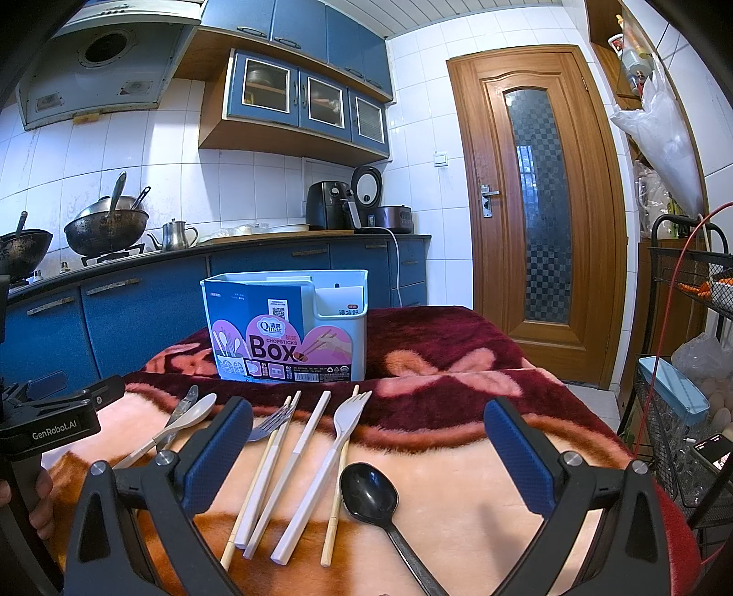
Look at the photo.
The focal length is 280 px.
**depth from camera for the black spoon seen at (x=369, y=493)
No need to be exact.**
Looks like 13 centimetres.

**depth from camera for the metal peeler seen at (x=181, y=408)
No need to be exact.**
Looks like 22 centimetres.

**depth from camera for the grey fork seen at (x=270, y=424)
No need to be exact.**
Looks like 21 centimetres.

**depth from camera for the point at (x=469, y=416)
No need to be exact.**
Looks like 21 centimetres.

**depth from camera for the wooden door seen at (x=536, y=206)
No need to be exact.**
Looks like 114 centimetres.

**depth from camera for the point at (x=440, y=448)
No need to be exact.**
Looks like 17 centimetres.

